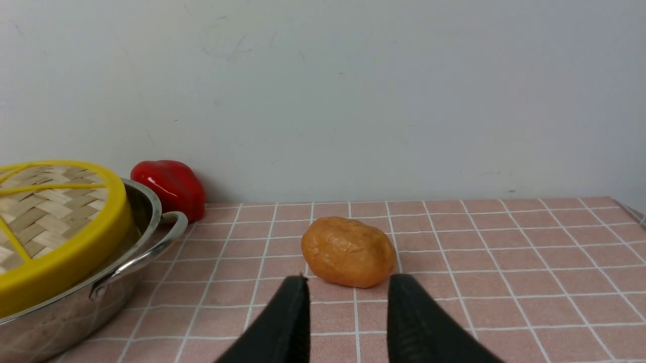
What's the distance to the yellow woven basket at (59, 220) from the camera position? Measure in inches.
Roughly 15.2 in.

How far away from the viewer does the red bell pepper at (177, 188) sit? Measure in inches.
Roughly 21.5 in.

